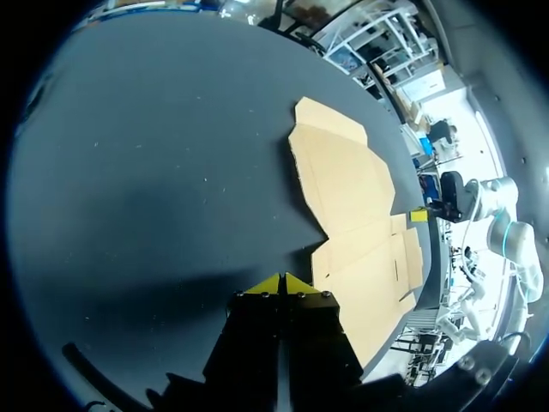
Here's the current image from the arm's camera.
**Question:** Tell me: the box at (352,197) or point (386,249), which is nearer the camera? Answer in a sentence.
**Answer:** Between point (386,249) and the box at (352,197), the nearer to the camera turns out to be the box at (352,197).

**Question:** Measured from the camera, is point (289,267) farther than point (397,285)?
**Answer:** no

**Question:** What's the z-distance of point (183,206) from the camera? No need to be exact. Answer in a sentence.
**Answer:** Seen from the camera, point (183,206) lies at a depth of 4 inches.

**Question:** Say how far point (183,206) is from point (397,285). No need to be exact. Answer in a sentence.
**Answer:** The estimated distance from point (397,285) to point (183,206) is 15 inches.

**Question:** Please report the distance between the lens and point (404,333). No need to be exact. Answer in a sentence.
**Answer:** Looking through the camera, point (404,333) is about 51 inches away.

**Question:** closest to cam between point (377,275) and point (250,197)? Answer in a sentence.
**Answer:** Of the two, point (377,275) and point (250,197), the one nearest the camera is point (250,197).

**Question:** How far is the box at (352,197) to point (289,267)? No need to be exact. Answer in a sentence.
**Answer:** As the crow flies, the box at (352,197) to point (289,267) is 5 inches.

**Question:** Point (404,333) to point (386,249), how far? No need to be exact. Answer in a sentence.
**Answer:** distance from point (404,333) to point (386,249) is roughly 79 inches

